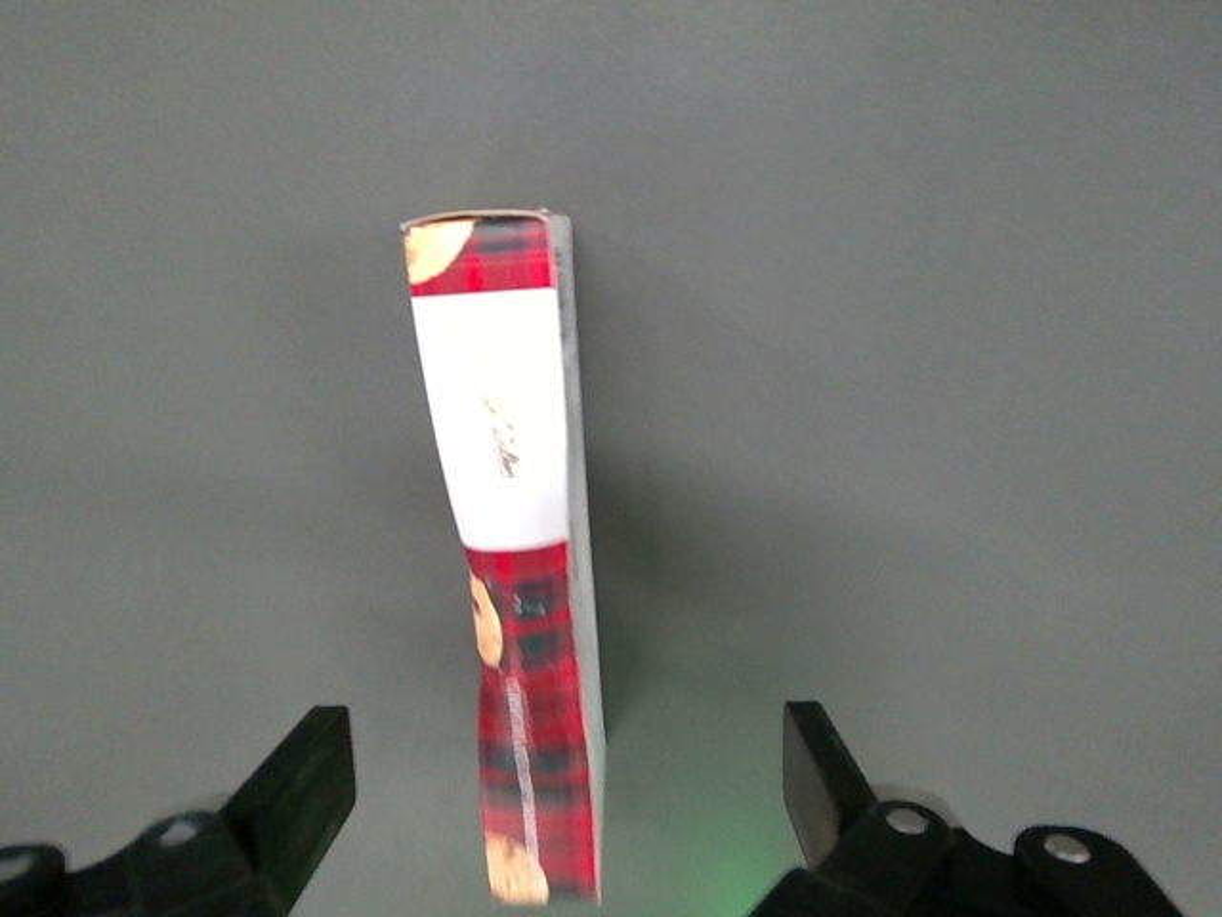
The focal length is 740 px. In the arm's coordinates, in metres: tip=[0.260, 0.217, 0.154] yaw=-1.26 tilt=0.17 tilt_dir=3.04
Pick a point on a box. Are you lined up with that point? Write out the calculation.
Box: at (503, 440)
Where the gripper would land: (611, 469)
Gap right in the image ≈ -0.023 m
Gap up in the image ≈ 0.043 m
Image right, in the arm's axes = (cos(yaw), sin(yaw)) = (cos(-1.26), sin(-1.26)) = (0.306, -0.952)
Image up, in the arm's axes = (-sin(yaw), cos(yaw)) = (0.952, 0.306)
Move = gap right · image right + gap up · image up = -0.023 · (0.306, -0.952) + 0.043 · (0.952, 0.306) = (0.034, 0.035) m
Target = tip + move = (0.260, 0.217) + (0.034, 0.035) = (0.294, 0.252) m
Distance to move = √(0.034² + 0.035²) = 0.049 m
Lined up (within 0.02 m)? 0.049 ≥ 0.02, so no
